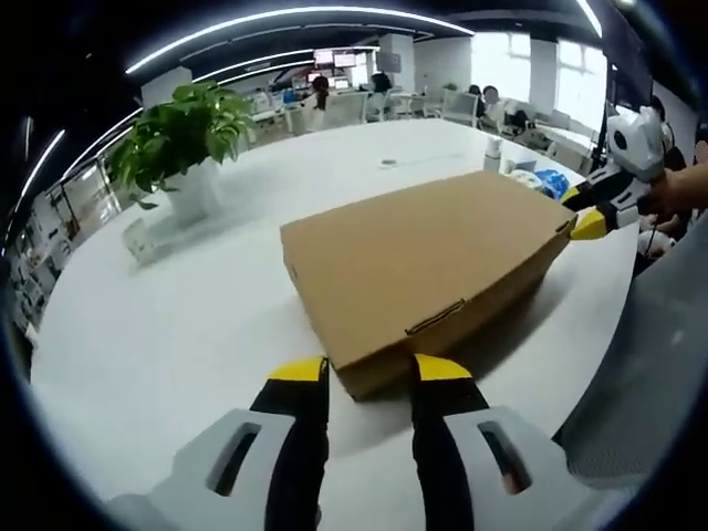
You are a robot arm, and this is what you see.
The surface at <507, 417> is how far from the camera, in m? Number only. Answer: 0.051
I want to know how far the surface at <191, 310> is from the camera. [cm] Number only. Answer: 25.0
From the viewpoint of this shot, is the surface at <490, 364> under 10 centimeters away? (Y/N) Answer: N
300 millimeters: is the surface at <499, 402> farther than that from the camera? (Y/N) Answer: N
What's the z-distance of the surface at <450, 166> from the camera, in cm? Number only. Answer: 53.9
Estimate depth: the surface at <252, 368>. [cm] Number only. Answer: 19.5
